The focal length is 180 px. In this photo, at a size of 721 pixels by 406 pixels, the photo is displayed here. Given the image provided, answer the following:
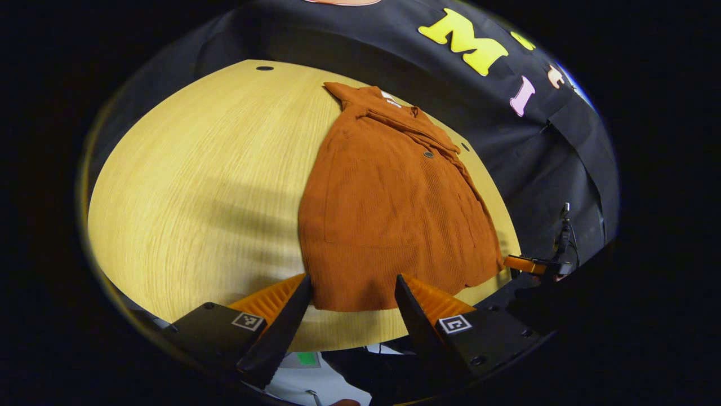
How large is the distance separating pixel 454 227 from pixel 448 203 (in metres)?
0.049

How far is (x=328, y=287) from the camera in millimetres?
144

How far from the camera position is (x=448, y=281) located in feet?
0.671

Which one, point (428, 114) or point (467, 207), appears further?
point (428, 114)

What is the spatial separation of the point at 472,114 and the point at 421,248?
2.583 feet

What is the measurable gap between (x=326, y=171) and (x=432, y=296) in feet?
0.596

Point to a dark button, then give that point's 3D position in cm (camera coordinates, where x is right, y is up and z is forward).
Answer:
(429, 154), at (14.8, 12.6, 34.4)

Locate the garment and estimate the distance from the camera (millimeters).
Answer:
(388, 208), 221 millimeters

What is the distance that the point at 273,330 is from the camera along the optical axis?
63 mm

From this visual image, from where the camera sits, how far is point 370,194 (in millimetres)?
220

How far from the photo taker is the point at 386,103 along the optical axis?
383mm

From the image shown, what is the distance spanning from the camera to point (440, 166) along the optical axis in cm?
34.0

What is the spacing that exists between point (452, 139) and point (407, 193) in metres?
0.531

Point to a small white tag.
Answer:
(388, 97)

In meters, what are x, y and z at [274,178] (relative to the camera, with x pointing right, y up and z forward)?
(-0.091, 0.035, 0.177)

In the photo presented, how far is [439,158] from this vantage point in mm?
361

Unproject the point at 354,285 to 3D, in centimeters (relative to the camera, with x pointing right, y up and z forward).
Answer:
(-0.5, -8.3, 15.5)

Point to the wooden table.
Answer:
(197, 186)

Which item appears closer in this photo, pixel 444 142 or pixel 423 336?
pixel 423 336

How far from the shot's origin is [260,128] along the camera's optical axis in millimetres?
197

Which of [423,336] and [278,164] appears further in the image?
[278,164]
